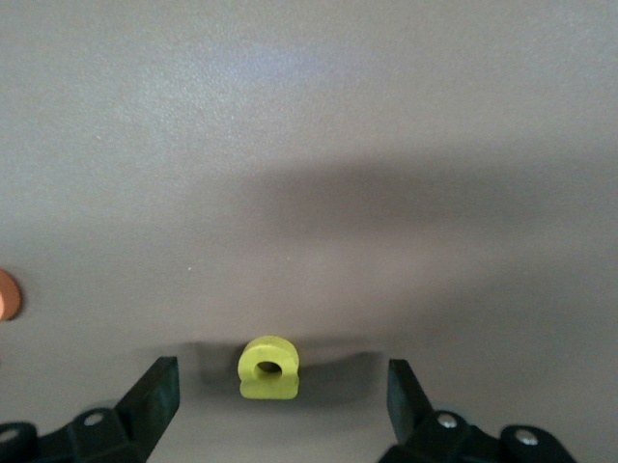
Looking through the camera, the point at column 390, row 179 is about 141 millimeters away.
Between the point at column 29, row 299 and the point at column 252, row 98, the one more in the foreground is the point at column 252, row 98.
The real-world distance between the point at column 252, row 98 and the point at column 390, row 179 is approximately 59 millimeters.
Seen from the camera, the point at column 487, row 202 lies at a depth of 141 millimeters.
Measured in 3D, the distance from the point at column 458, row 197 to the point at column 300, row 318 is 79 millimeters.
